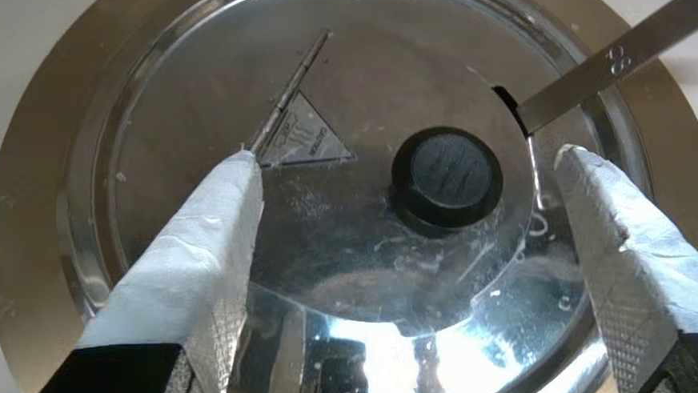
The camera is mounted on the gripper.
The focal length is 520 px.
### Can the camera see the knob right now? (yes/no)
yes

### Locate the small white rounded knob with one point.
I can't tell, because I don't see any small white rounded knob.

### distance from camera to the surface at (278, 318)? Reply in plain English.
Somewhere near 193 millimeters.

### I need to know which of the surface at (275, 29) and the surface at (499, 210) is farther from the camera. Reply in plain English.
The surface at (275, 29) is farther.

